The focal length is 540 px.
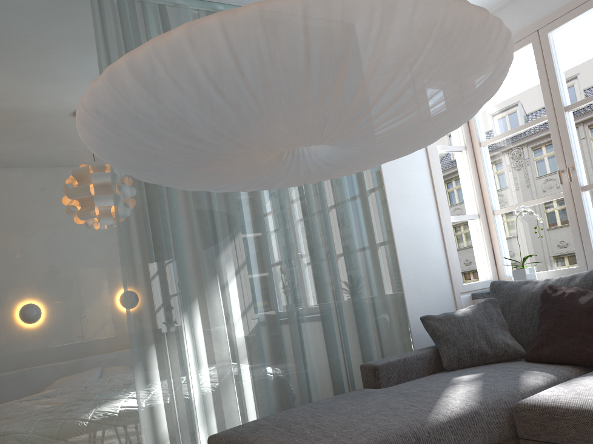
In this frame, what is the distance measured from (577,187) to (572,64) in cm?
2765

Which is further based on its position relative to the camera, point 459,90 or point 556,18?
point 556,18

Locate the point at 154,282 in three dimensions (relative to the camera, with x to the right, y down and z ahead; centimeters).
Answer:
(-73, 31, 273)

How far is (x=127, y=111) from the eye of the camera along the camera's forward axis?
4.78ft

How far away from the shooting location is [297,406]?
298cm

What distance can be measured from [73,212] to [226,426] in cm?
134

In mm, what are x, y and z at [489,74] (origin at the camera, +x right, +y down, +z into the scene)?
(577, -440, 1642)

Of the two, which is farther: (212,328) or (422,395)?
(212,328)

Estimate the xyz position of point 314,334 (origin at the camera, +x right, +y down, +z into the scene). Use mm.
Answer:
(106, 664, 3134)

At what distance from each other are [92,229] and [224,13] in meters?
1.70

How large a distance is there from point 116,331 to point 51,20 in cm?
159

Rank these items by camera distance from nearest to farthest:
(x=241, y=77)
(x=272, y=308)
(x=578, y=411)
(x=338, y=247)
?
(x=241, y=77) → (x=578, y=411) → (x=272, y=308) → (x=338, y=247)

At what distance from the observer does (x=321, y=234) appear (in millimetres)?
3308

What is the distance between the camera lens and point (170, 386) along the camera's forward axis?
265cm

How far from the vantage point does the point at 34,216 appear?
251 cm

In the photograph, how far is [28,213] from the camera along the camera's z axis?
250 centimetres

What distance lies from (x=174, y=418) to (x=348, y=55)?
6.70ft

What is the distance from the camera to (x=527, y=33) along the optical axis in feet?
12.3

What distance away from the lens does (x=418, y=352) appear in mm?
3065

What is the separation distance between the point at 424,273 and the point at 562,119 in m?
1.33

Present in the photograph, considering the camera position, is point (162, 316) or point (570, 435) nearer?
point (570, 435)

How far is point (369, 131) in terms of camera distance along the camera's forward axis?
1.69 meters

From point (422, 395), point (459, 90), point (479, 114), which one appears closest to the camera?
point (459, 90)
